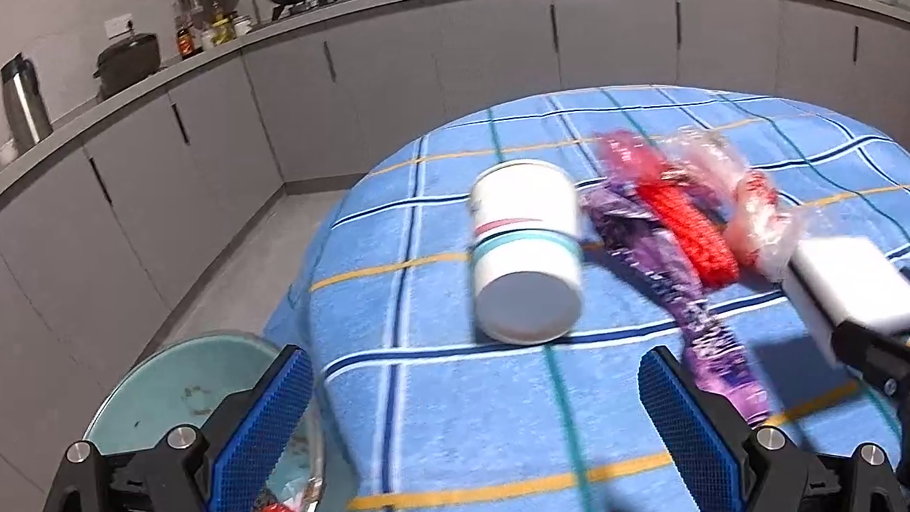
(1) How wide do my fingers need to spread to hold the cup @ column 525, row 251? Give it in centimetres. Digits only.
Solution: 6
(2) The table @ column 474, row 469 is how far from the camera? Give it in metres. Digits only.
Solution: 0.15
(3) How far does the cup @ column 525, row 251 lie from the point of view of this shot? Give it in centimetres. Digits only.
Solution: 19
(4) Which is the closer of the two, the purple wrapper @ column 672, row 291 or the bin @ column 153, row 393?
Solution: purple wrapper
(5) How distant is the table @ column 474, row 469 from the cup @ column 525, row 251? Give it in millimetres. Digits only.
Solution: 99
